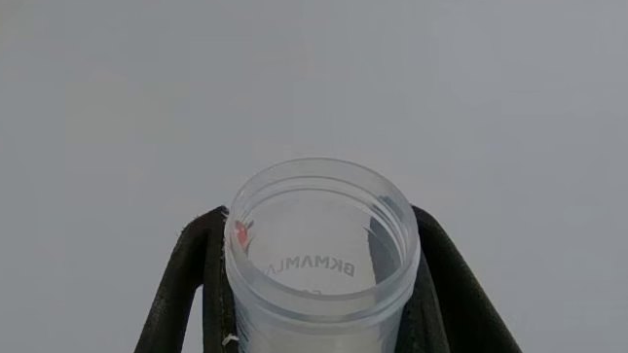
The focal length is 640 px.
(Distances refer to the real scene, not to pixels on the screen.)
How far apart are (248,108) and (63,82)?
112 millimetres

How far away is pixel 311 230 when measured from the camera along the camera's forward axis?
167 mm

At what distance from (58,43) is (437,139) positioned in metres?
0.233

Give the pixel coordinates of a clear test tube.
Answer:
(316, 301)

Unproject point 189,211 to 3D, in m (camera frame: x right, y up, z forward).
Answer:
(-0.074, -0.021, 0.368)

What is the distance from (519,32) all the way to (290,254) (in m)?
0.288

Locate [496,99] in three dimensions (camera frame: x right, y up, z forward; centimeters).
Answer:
(10.7, 4.4, 39.5)

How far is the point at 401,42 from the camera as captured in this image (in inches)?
15.61

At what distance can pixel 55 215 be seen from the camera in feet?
1.186

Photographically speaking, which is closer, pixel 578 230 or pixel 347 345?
pixel 347 345

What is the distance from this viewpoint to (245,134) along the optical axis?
37.9 centimetres

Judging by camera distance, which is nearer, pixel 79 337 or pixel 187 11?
pixel 79 337

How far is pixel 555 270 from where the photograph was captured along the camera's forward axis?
38.0 cm

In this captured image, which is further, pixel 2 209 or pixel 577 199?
pixel 577 199

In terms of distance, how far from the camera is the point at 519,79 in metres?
0.399

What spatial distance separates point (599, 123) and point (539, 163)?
0.144 feet

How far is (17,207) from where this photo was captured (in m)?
0.360

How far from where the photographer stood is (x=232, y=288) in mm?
144
